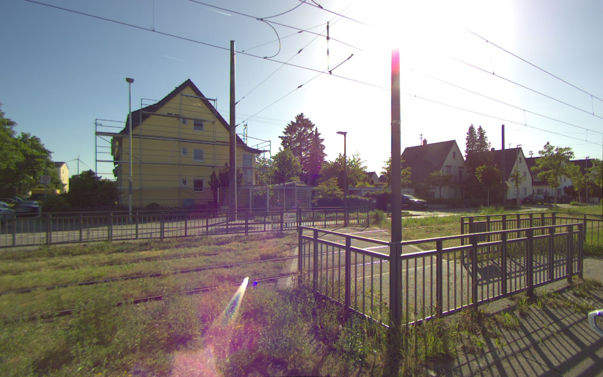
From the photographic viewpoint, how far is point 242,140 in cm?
3092

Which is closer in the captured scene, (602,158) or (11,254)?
(11,254)

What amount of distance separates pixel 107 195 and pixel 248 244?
47.3 feet

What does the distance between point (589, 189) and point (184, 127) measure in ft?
277

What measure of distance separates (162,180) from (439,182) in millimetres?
32148

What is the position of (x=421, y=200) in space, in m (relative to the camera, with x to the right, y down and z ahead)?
(12.74, 1.02, 33.60)

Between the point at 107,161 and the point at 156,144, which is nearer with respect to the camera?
the point at 107,161

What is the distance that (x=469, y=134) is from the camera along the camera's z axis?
152 ft

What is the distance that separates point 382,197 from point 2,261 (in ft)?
94.3

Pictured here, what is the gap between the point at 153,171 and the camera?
27004mm

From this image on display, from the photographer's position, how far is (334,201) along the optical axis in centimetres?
2806

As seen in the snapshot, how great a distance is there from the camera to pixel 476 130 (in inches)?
1780

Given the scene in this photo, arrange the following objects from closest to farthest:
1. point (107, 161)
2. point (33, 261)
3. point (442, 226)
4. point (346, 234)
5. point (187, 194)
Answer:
1. point (33, 261)
2. point (346, 234)
3. point (442, 226)
4. point (107, 161)
5. point (187, 194)

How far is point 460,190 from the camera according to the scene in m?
47.5

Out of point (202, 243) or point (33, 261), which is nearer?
point (33, 261)

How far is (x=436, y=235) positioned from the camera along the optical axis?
434 inches

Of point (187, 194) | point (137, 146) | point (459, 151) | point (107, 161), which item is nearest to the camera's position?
point (107, 161)

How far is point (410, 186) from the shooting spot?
41321mm

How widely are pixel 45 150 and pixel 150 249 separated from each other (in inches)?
2192

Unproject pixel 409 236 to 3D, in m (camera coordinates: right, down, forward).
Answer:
(3.60, 1.50, 10.53)

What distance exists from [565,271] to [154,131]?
28.6 m

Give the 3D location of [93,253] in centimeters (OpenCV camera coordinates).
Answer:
(-579, 165, 852)

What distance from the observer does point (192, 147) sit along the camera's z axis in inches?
1139
